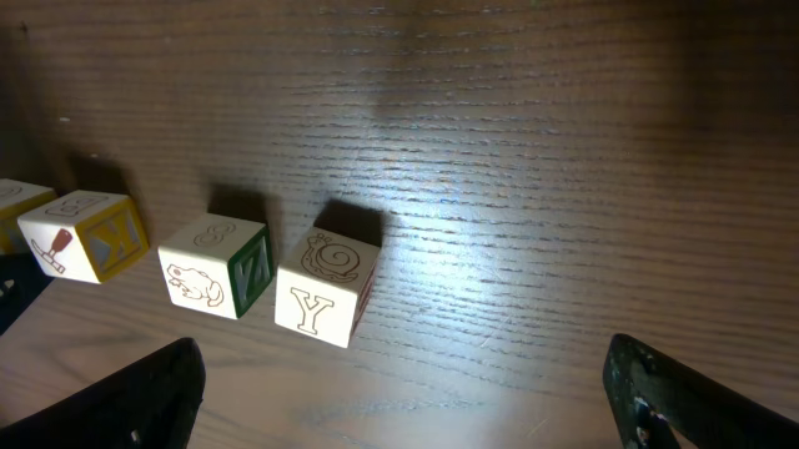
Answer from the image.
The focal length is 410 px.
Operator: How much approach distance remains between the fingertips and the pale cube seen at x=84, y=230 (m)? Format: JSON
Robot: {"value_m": 0.073}
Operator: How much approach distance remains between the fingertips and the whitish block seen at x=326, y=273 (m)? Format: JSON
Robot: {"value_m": 0.049}
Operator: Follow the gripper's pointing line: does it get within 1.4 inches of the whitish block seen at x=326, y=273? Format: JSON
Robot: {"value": true}
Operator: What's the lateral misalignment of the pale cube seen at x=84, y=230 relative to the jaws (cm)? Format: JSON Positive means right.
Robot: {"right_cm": -12.6}
